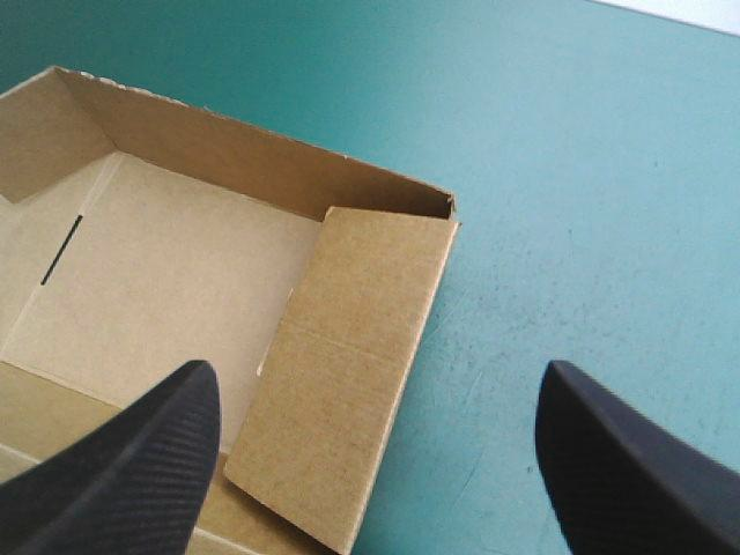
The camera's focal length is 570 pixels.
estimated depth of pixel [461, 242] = 42.7 centimetres.
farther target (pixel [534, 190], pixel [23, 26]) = Pixel [23, 26].
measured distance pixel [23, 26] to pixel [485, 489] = 54.1 centimetres.
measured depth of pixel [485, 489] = 37.1 centimetres.
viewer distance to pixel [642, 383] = 38.8 centimetres.
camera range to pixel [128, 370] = 40.4 centimetres.
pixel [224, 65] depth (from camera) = 48.9 centimetres.
